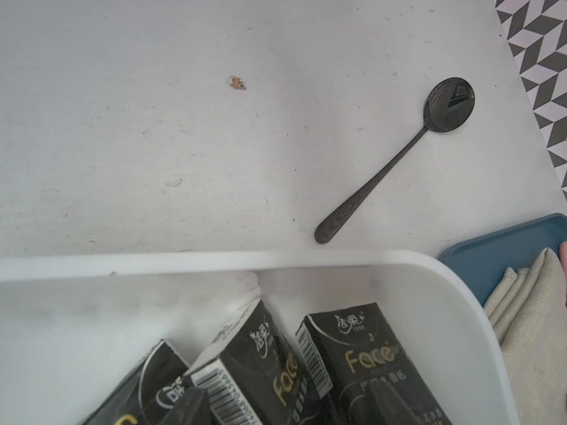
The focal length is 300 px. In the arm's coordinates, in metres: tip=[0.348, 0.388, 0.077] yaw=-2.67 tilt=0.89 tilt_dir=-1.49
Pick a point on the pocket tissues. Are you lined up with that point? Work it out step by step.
Pocket tissues: at (369, 361)
Going straight down, the gripper lands at: (216, 373)
Offset right in the image ≈ 0.046 m
Offset up in the image ≈ 0.008 m
Image right, in the arm's axes = (cos(yaw), sin(yaw)) = (cos(-2.67), sin(-2.67)) = (-0.891, -0.454)
Image up, in the arm's axes = (-sin(yaw), cos(yaw)) = (0.454, -0.891)
Move = offset right × image right + offset up × image up = 0.046 × (-0.891, -0.454) + 0.008 × (0.454, -0.891) = (-0.037, -0.028) m
Goal = tip + move = (0.348, 0.388) + (-0.037, -0.028) = (0.311, 0.360) m
Length of the move = √((-0.037)² + (-0.028)²) = 0.046 m
Lined up (within 0.02 m)? 0.046 ≥ 0.02, so no
